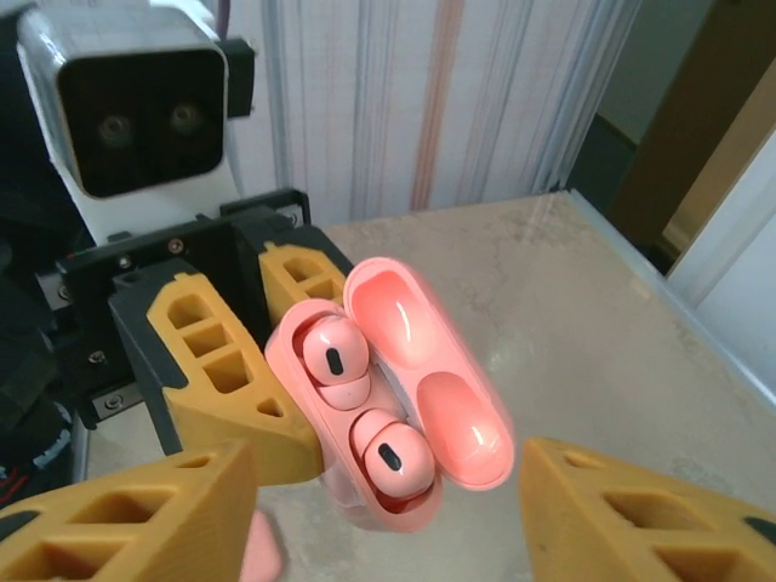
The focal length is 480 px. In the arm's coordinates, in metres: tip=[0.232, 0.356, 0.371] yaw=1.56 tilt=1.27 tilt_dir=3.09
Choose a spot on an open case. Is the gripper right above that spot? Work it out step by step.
Open case: at (424, 376)
Where the gripper would land: (381, 491)
Offset right in the image ≈ 0.009 m
Offset up in the image ≈ 0.022 m
Image right, in the arm's axes = (cos(yaw), sin(yaw)) = (cos(1.56), sin(1.56)) = (0.011, 1.000)
Image up, in the arm's axes = (-sin(yaw), cos(yaw)) = (-1.000, 0.011)
Move = offset right · image right + offset up · image up = 0.009 · (0.011, 1.000) + 0.022 · (-1.000, 0.011) = (-0.022, 0.009) m
New position = tip + move = (0.232, 0.356) + (-0.022, 0.009) = (0.210, 0.365) m
Distance to move = √((-0.022)² + 0.009²) = 0.024 m
Lined up (within 0.02 m)? 0.024 ≥ 0.02, so no
